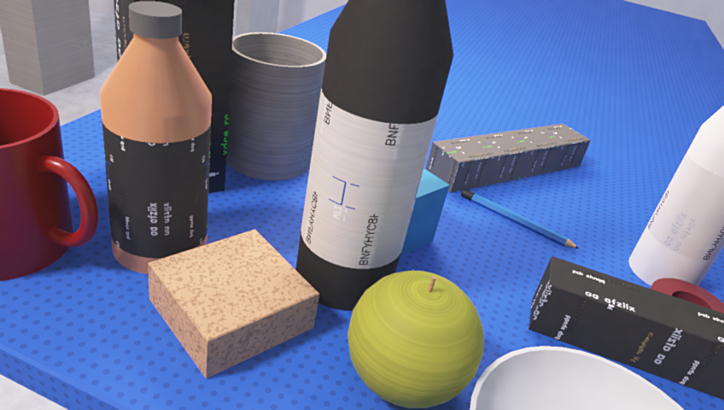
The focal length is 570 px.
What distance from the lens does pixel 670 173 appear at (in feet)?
2.36

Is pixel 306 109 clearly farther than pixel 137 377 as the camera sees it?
Yes

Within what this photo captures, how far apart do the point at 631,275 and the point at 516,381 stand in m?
0.22

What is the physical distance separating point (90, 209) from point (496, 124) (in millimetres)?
537

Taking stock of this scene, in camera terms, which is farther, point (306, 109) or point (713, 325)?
point (306, 109)

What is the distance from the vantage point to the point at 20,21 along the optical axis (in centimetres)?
204.1

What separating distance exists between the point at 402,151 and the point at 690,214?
274mm

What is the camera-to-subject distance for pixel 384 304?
32.4 centimetres

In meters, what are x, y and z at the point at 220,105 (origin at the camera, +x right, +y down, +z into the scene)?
(-0.115, -0.081, 0.464)

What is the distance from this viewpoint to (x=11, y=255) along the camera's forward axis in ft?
1.22

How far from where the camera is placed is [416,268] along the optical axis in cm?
46.8

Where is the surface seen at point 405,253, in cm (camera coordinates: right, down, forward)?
(3.7, 4.1, 48.2)

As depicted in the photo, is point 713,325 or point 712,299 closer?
point 713,325

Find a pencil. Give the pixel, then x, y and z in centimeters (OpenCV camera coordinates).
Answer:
[517,219], at (15.0, 1.4, 55.0)

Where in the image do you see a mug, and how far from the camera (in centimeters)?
(37, 188), 36.4 centimeters

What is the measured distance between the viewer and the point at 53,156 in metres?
0.36

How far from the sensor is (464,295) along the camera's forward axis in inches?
13.43

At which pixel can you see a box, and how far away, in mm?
[231,300], 355 mm

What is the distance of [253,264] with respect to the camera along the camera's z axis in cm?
38.7

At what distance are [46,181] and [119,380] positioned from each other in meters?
0.14
